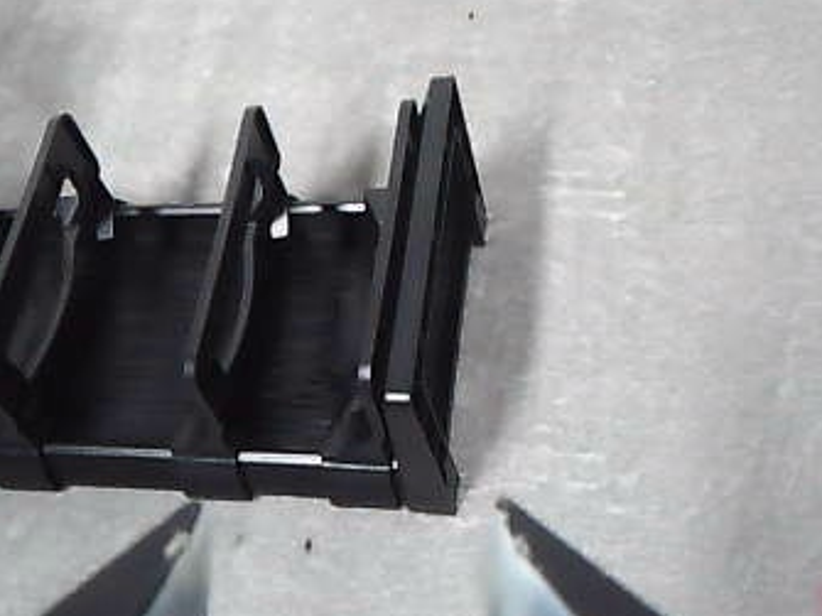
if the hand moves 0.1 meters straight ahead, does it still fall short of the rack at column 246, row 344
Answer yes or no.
Yes
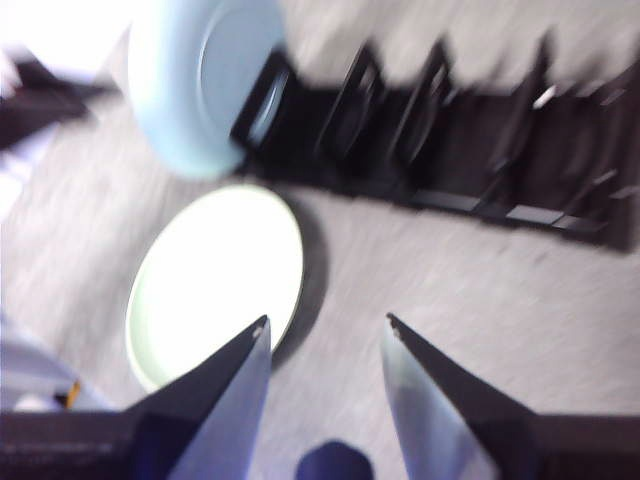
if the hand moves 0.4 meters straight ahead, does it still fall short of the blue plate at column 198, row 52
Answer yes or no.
No
